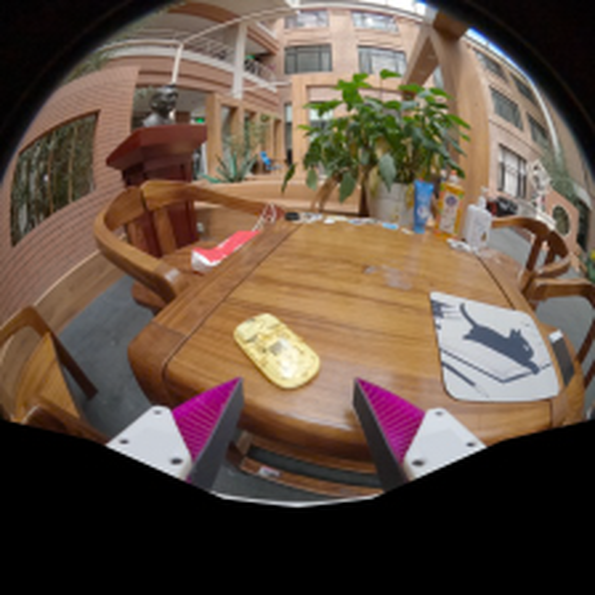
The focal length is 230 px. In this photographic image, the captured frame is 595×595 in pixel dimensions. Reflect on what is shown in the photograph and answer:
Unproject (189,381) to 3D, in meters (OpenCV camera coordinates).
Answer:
(-0.114, 0.089, 0.215)

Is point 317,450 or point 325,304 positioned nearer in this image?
point 317,450

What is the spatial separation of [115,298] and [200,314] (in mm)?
1617

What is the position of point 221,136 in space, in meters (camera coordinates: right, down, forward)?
(-1.957, -4.115, 4.683)

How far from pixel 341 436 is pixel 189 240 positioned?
1883mm

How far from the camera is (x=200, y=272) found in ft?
2.442

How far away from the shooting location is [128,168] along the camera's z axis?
1.046 metres

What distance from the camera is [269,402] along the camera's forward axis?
19.8 centimetres

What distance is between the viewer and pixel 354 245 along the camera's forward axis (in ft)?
1.665

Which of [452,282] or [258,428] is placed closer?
[258,428]

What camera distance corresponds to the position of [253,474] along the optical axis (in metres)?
0.464

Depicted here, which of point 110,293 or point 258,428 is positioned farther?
point 110,293

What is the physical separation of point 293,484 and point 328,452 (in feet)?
1.394

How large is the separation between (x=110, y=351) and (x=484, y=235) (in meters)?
1.726

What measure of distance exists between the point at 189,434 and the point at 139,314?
145.7cm

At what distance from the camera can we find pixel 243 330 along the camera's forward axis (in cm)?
26.0

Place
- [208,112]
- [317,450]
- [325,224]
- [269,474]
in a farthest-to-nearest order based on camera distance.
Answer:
[208,112] → [325,224] → [269,474] → [317,450]

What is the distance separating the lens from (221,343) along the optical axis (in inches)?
10.20

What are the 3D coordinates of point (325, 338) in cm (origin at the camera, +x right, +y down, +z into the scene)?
(3.2, 4.9, 26.9)

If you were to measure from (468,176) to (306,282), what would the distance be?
1720 mm

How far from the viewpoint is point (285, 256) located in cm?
45.8

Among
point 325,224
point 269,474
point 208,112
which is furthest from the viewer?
point 208,112

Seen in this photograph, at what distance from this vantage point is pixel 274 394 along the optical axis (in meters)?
0.205
